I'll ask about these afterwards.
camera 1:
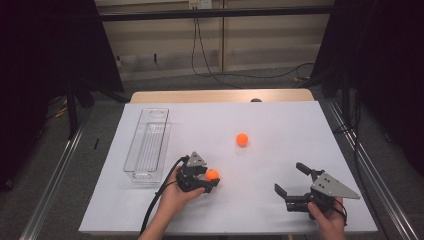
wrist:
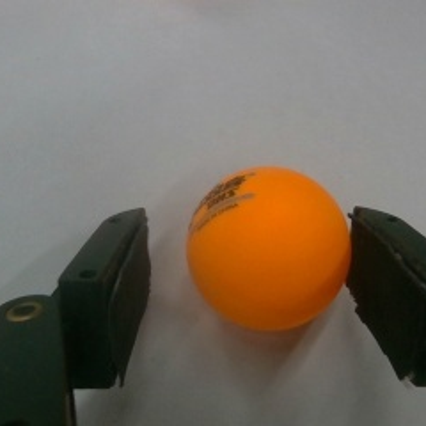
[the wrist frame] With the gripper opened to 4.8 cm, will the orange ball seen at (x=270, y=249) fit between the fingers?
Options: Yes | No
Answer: Yes
